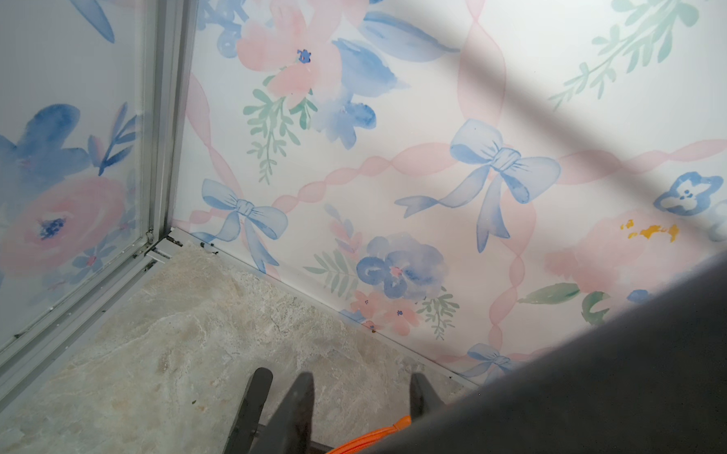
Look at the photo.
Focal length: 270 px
the spot at pixel x=148, y=250 vs the spot at pixel x=70, y=251, which is further away -> spot at pixel x=148, y=250
the spot at pixel x=210, y=22 vs the spot at pixel x=502, y=189, which is further away -> spot at pixel x=502, y=189
the spot at pixel x=317, y=85 vs the spot at pixel x=337, y=178, which is further away -> spot at pixel x=337, y=178
